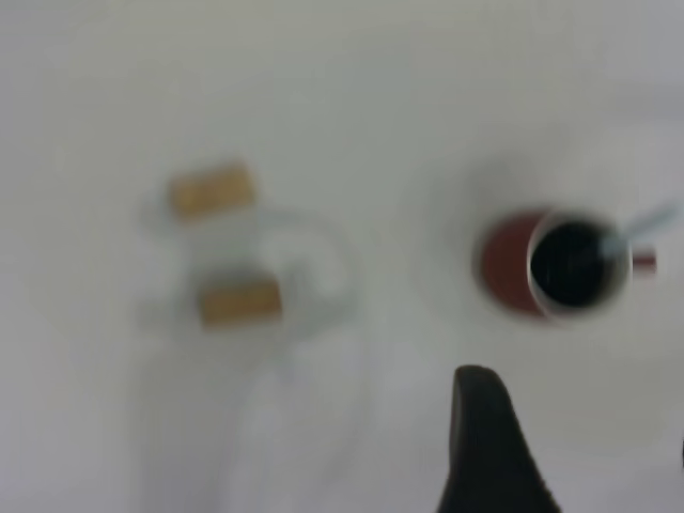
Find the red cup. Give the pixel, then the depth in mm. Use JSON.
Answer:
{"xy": [556, 264], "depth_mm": 511}

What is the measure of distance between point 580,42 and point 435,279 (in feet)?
0.787

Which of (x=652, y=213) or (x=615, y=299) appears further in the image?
(x=652, y=213)

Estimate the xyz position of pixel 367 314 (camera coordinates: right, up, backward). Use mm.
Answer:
(15, -41, -534)

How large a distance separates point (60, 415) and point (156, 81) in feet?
0.872

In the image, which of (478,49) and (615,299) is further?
(478,49)

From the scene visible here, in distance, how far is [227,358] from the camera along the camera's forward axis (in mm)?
518

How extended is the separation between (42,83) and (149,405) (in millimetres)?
259

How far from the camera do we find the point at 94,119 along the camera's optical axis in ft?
1.662

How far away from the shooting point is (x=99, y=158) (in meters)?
0.507

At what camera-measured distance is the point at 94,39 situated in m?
0.508

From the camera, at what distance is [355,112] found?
1.760 ft

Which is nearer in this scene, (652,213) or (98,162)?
(98,162)

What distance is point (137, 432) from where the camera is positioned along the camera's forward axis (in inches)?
19.96

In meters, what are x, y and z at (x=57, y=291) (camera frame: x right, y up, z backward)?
(-0.221, -0.020, -0.501)

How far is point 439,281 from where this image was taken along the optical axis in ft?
1.783

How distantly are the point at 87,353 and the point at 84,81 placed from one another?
0.682 feet

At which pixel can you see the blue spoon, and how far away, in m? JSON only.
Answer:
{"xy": [641, 227], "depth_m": 0.569}

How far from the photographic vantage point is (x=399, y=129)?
54.2 centimetres
